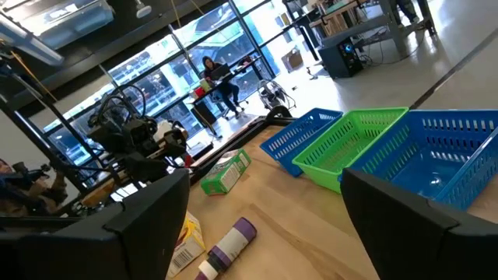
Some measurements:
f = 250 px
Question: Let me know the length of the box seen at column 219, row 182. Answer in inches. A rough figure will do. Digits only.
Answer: 5

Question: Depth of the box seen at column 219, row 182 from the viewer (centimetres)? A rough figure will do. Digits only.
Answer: 56

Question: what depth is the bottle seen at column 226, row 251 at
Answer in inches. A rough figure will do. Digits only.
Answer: 14

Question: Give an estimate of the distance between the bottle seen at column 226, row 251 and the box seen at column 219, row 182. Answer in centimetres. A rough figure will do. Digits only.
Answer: 22

